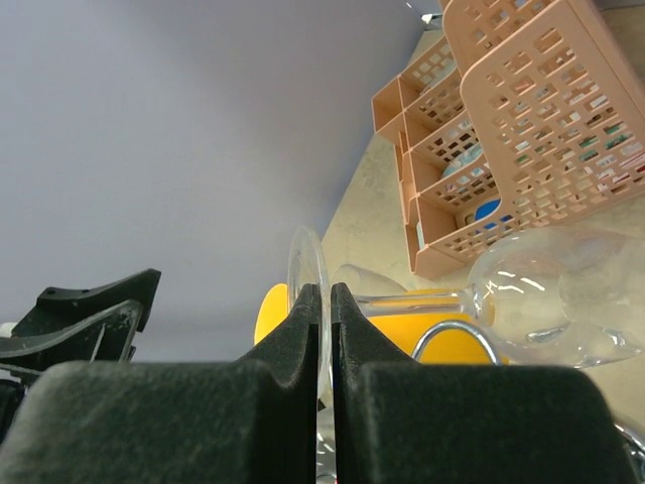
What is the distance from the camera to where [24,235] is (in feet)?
2.09

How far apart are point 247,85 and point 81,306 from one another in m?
0.49

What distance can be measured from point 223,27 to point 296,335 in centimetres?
70.6

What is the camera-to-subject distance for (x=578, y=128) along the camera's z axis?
322 millimetres

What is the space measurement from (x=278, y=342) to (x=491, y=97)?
275 millimetres

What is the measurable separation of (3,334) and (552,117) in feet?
1.65

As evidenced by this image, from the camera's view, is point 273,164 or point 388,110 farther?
point 273,164

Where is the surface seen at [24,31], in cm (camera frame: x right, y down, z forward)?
(-42.7, -30.2, 54.9)

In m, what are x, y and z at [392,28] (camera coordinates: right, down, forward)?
(0.128, -0.442, 0.795)

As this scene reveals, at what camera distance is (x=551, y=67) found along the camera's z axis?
26.9 centimetres

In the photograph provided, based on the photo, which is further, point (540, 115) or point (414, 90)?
point (414, 90)

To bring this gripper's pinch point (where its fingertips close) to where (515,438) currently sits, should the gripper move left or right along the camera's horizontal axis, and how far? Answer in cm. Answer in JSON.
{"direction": "right", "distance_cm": 1.6}

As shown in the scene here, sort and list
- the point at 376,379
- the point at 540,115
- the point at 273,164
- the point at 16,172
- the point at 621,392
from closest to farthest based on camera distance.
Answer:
the point at 376,379
the point at 540,115
the point at 621,392
the point at 16,172
the point at 273,164

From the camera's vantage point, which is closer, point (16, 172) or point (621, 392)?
point (621, 392)

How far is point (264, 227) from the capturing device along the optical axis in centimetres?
82.2

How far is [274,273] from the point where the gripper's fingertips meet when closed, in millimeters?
736

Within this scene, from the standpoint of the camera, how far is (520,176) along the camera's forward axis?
0.38m

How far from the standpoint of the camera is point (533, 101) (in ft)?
0.97

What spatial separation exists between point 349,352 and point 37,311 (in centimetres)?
40.3

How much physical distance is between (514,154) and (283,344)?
330 millimetres

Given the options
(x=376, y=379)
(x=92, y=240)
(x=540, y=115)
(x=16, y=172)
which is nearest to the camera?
(x=376, y=379)

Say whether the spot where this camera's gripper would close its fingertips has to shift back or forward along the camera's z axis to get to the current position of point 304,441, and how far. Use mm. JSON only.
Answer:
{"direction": "back", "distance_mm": 88}

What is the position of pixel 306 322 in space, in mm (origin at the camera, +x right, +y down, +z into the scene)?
(-6, 19, 102)

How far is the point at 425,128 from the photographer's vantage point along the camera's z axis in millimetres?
633

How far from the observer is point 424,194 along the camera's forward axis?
53.4 cm

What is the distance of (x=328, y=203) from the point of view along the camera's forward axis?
34.27 inches

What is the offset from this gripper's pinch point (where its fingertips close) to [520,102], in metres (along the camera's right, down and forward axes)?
(0.146, -0.126, 0.147)
